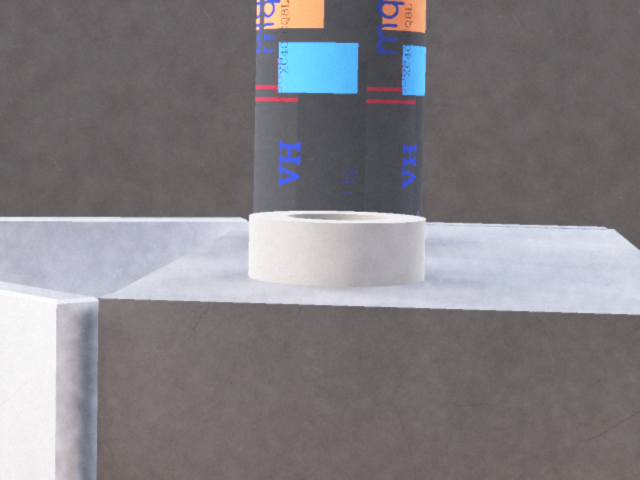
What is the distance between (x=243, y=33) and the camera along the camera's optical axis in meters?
3.67

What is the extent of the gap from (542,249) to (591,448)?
20.9 cm

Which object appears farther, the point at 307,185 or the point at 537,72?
the point at 537,72

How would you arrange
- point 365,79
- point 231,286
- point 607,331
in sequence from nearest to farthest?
1. point 607,331
2. point 231,286
3. point 365,79

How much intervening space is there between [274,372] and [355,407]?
24 mm

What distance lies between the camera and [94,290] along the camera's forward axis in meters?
0.77

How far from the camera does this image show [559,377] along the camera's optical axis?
1.468 ft

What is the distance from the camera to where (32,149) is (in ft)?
12.29

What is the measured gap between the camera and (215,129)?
3.70 meters

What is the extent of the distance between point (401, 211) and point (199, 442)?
8.64 inches

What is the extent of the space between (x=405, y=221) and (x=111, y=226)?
0.28 metres

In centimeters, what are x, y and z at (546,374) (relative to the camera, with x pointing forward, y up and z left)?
(44.8, -3.6, -6.0)

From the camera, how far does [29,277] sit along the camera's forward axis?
29.97 inches

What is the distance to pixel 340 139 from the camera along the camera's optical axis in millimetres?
643

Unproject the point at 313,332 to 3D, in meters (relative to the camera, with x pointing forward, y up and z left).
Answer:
(0.452, -0.025, 0.002)

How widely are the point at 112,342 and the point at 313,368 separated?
5.5cm

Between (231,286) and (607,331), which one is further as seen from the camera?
(231,286)

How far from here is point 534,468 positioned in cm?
45.0

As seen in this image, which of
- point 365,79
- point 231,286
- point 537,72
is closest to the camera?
point 231,286

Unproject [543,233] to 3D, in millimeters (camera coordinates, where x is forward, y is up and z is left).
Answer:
(734, 3, -97)

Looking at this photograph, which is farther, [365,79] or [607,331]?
[365,79]

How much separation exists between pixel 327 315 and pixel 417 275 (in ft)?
0.24

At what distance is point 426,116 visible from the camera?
3644 mm
